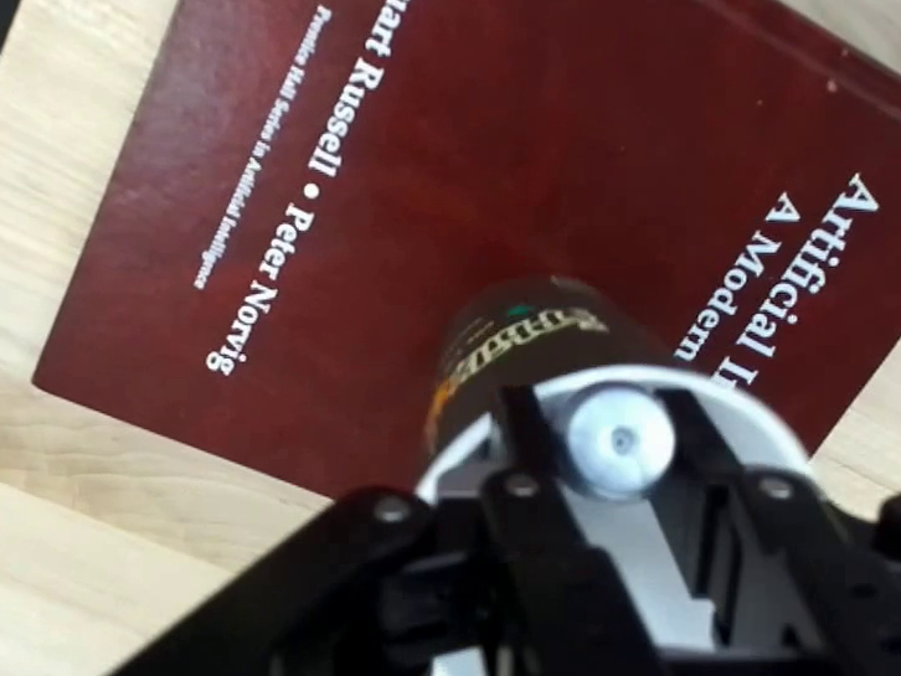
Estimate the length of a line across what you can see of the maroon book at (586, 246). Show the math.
Real size ≈ 23.9 cm
Endpoints: (151, 80), (882, 360)
Size in pixels = √((882 - 151)² + (360 - 80)²) = 783 px
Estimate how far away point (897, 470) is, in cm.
35.4
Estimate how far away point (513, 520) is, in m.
0.12
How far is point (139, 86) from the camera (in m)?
0.28
